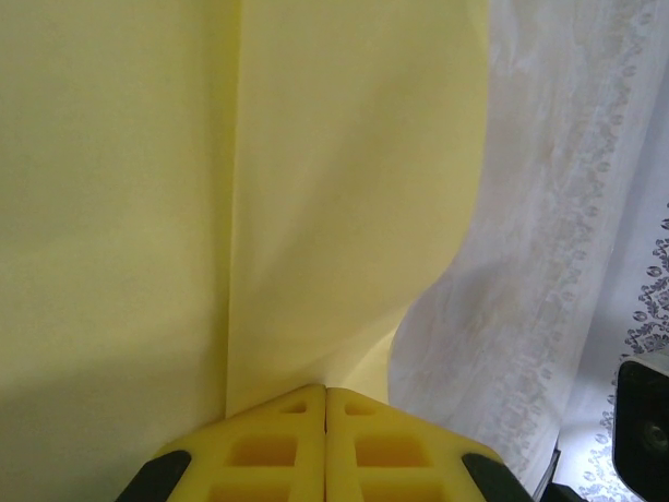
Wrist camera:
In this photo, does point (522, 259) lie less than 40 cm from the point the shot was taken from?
Yes

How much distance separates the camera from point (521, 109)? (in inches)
Looks like 6.1 in.

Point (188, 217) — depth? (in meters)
The depth is 0.061 m.

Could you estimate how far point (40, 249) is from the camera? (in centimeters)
I'd estimate 4.7 cm.

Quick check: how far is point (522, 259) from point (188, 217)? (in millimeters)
Roughly 181 mm.

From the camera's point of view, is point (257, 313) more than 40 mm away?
Yes

